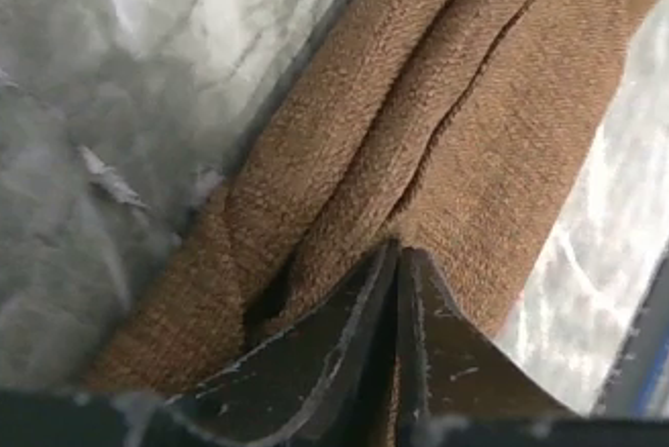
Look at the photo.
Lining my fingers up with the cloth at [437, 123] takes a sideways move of eight millimetres right.
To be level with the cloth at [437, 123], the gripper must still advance fifteen millimetres.
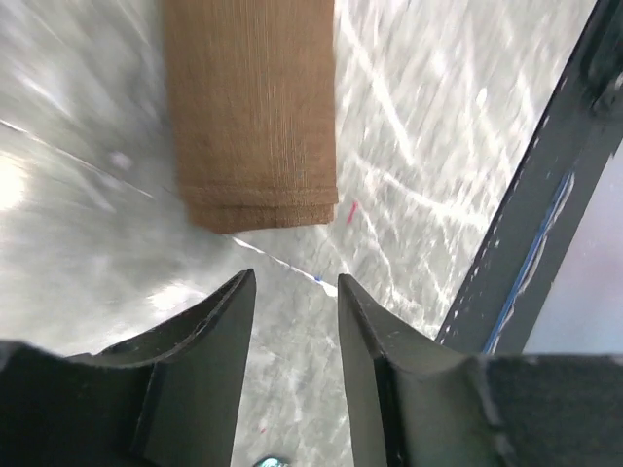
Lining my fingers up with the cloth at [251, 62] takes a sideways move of nineteen millimetres left.
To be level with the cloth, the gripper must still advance seventy-three millimetres.
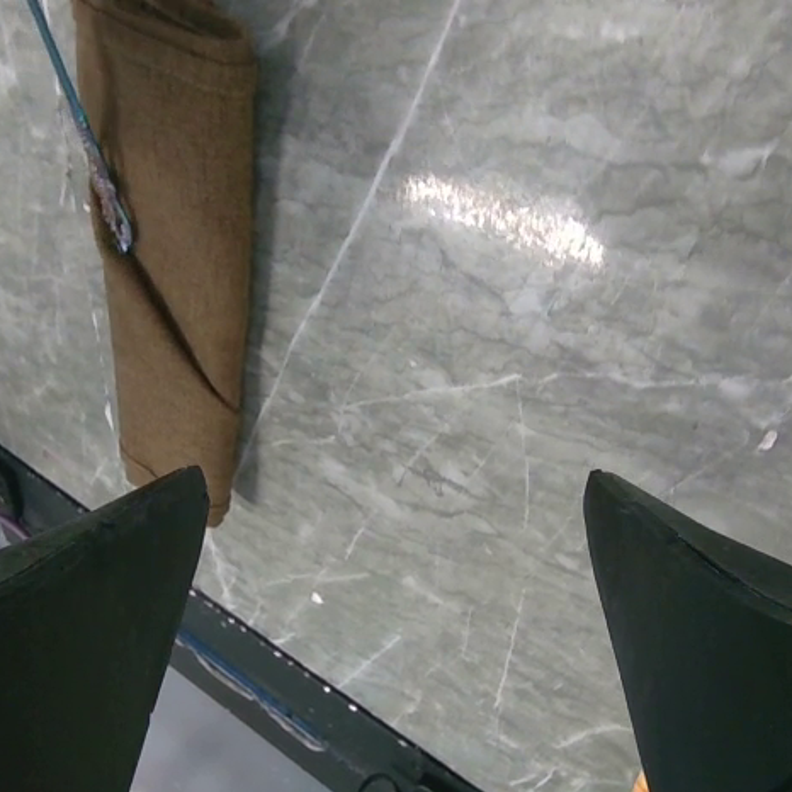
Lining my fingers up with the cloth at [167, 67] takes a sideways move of eighty-two millimetres left.
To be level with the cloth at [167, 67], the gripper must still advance one hundred fifty-three millimetres.
